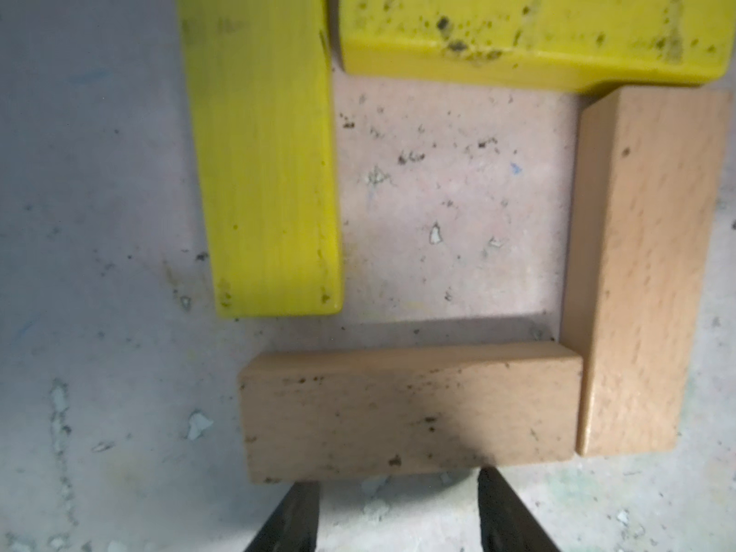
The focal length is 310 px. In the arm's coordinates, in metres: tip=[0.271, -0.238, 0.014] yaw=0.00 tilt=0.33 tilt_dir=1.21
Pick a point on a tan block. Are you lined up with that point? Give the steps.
Tan block: pixel (407, 410)
Spot straight below the gripper: (399, 466)
Gap right in the picture ≈ 0.000 m
Gap up in the picture ≈ 0.025 m
Picture right, in the arm's axes = (cos(yaw), sin(yaw)) = (cos(0.00), sin(0.00)) = (1.000, 0.000)
Picture up, in the arm's axes = (-sin(yaw), cos(yaw)) = (0.000, 1.000)
Move = gap right × picture right + gap up × picture up = 0.000 × (1.000, 0.000) + 0.025 × (0.000, 1.000) = (0.000, 0.025) m
Goal = tip + move = (0.271, -0.238) + (0.000, 0.025) = (0.271, -0.213) m
Distance to move = √(0.000² + 0.025²) = 0.025 m
Lined up (within 0.02 m)? 0.025 ≥ 0.02, so no
